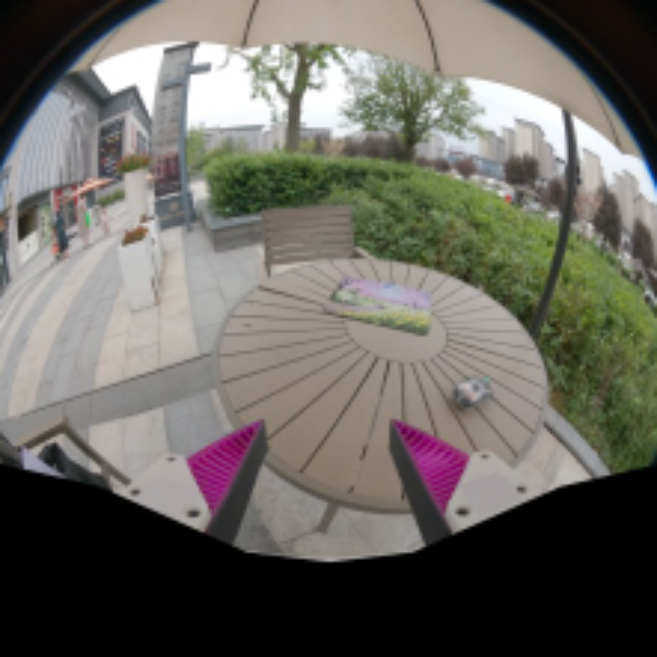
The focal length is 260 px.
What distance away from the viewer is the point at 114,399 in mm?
1233

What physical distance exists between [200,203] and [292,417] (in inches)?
204.19

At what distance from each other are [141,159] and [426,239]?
5423 millimetres

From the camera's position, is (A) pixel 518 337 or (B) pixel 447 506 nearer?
(B) pixel 447 506

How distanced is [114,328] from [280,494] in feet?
6.88

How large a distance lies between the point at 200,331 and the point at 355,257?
1.31m

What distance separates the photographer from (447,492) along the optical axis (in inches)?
3.18

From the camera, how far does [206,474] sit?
9.3 cm

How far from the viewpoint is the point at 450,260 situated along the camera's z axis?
2.04 meters

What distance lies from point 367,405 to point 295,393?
0.13 metres

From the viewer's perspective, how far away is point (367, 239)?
2.72 m

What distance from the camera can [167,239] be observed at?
3853 millimetres

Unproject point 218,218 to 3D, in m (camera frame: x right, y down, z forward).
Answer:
(-1.670, -1.663, 3.446)

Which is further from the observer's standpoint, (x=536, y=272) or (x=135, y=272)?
(x=135, y=272)

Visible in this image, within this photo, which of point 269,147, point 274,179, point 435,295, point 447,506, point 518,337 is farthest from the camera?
point 269,147

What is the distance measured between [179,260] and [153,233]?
2.100 feet

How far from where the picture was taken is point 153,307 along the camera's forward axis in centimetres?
211.4

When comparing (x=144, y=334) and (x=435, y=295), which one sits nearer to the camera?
(x=435, y=295)

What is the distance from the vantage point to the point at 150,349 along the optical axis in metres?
1.66

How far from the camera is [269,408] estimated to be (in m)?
0.42

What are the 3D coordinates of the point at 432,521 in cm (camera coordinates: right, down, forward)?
(3.7, 7.0, 6.8)

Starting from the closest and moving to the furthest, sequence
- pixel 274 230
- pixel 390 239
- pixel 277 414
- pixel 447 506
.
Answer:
pixel 447 506, pixel 277 414, pixel 274 230, pixel 390 239

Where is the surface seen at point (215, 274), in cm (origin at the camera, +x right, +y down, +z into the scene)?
(-125.9, -59.4, 267.0)
